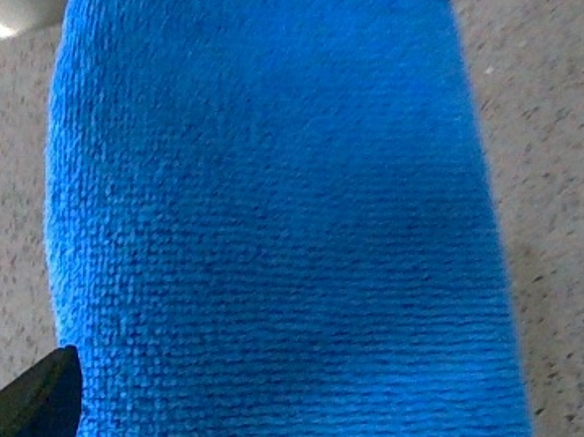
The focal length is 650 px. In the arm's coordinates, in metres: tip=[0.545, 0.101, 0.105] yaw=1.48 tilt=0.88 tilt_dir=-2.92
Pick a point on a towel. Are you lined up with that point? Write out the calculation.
Towel: pixel (278, 327)
Going straight down, the gripper lands at: (378, 391)
Offset right in the image ≈ -0.019 m
Offset up in the image ≈ 0.012 m
Image right, in the arm's axes = (cos(yaw), sin(yaw)) = (cos(1.48), sin(1.48)) = (0.091, 0.996)
Image up, in the arm's axes = (-sin(yaw), cos(yaw)) = (-0.996, 0.091)
Move = offset right × image right + offset up × image up = -0.019 × (0.091, 0.996) + 0.012 × (-0.996, 0.091) = (-0.014, -0.018) m
New position = tip + move = (0.545, 0.101) + (-0.014, -0.018) = (0.531, 0.083) m
Length of the move = √((-0.014)² + (-0.018)²) = 0.023 m
Lined up (within 0.02 m)? 0.023 ≥ 0.02, so no
